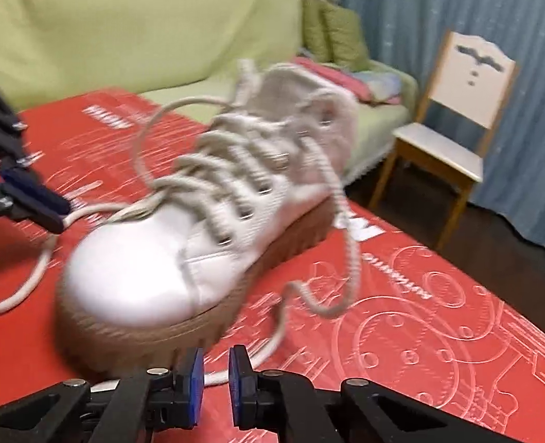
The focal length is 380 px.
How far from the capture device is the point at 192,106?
123.5 cm

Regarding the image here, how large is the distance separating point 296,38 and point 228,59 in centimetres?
47.7

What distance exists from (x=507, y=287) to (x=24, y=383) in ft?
6.399

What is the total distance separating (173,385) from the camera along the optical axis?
3.76 inches

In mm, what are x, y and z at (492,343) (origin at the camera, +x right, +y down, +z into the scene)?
(189, 94, 274)

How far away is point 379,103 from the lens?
1.830 meters

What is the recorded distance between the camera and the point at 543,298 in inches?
64.02

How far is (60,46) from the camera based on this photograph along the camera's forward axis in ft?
2.980

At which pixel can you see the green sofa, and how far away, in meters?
(117,22), 1.026 meters

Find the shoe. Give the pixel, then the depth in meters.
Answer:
(199, 249), 0.191 meters

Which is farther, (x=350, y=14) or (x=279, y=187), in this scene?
(x=350, y=14)

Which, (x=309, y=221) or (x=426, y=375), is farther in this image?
(x=309, y=221)

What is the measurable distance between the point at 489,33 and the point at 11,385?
8.032 ft

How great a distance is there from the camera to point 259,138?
0.210 m

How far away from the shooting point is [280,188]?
21.0 centimetres

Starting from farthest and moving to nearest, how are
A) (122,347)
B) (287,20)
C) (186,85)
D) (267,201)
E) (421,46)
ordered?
(421,46) > (287,20) > (186,85) > (267,201) > (122,347)

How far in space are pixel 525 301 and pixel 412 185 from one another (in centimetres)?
92.5

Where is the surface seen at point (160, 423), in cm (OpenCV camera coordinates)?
(-2.7, 5.1, 8.5)

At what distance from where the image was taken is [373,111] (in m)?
1.741
